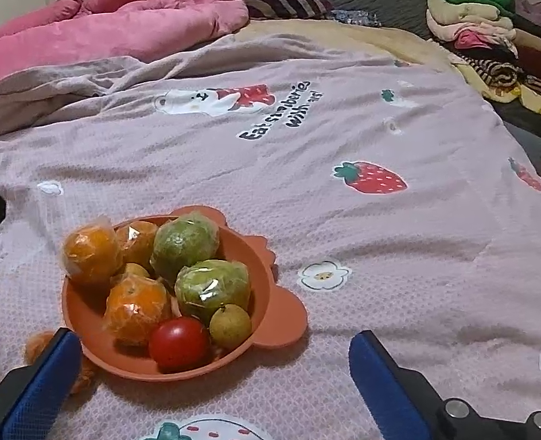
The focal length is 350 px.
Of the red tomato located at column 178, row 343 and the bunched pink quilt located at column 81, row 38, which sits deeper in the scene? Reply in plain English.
Looking at the red tomato located at column 178, row 343 and the bunched pink quilt located at column 81, row 38, the one further back is the bunched pink quilt.
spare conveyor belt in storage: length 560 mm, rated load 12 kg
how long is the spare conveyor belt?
560 mm
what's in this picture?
A container of fruit and vegetables, several wrapped in clear plastic, sits on a pale sheet printed with strawberries and flowers, with gripper fingers at the bottom and bedding behind.
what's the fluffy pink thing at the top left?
a bunched-up quilt
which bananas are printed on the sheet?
no bananas, the printed fruit is strawberries
